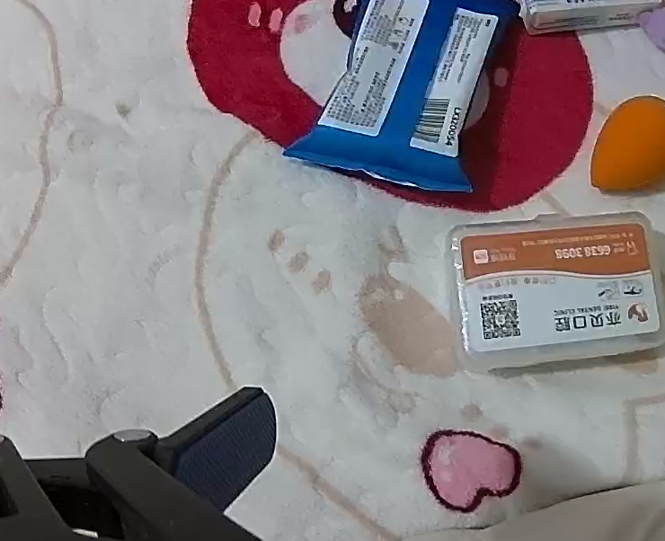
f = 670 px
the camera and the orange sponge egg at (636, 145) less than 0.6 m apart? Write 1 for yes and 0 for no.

1

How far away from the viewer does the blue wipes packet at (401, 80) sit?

About 30.7 cm from the camera.

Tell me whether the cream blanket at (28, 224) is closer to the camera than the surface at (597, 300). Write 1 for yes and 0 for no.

0

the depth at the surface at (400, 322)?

I'd say 28.9 cm.

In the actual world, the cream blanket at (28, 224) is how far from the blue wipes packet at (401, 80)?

It's about 20.3 cm.

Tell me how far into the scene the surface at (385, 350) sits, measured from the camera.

It's about 28.4 cm away.

